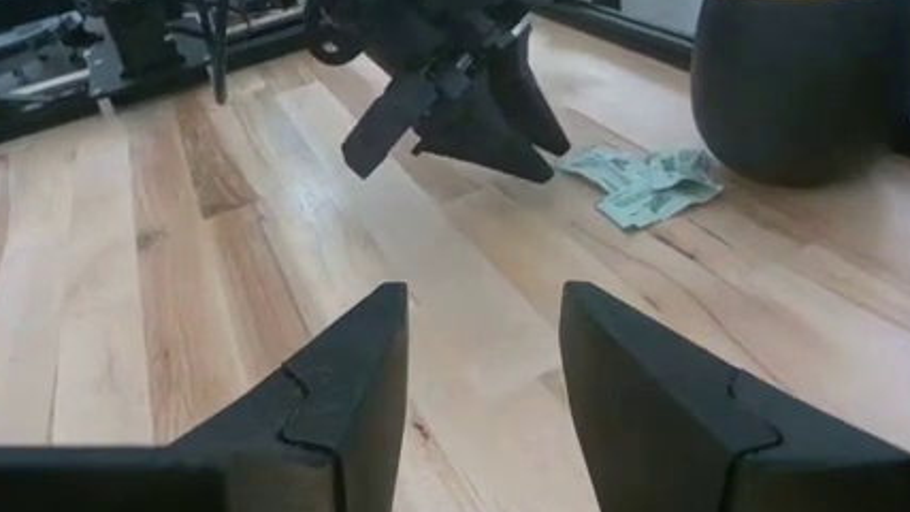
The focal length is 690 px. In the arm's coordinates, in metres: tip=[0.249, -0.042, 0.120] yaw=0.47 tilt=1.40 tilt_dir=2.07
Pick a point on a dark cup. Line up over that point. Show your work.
Dark cup: pixel (808, 58)
Spot straight below the gripper: below the picture
Offset right in the picture: about 0.157 m
Offset up in the picture: about 0.212 m
Picture right, in the arm's axes = (cos(yaw), sin(yaw)) = (cos(0.47), sin(0.47)) = (0.892, 0.453)
Picture up, in the arm's axes = (-sin(yaw), cos(yaw)) = (-0.453, 0.892)
Move = offset right * picture right + offset up * picture up = 0.157 * (0.892, 0.453) + 0.212 * (-0.453, 0.892) = (0.044, 0.260) m
Goal = tip + move = (0.249, -0.042) + (0.044, 0.260) = (0.293, 0.218) m
Length of the move = sqrt(0.044^2 + 0.260^2) = 0.264 m
Lined up before moving (within 0.02 m)? 0.264 >= 0.02, so no
